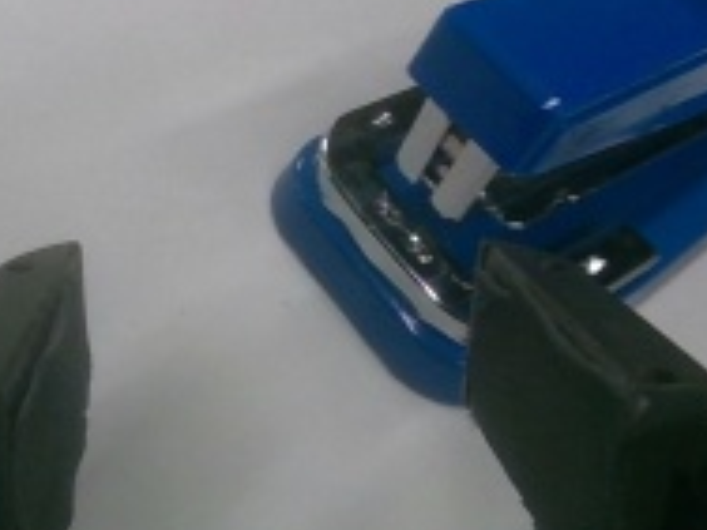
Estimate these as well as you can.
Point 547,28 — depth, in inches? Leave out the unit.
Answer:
4.8
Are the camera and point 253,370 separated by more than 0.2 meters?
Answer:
No
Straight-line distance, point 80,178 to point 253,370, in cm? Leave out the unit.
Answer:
4.8
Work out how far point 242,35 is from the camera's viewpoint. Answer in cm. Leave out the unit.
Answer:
18.1
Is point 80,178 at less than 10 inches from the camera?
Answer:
Yes
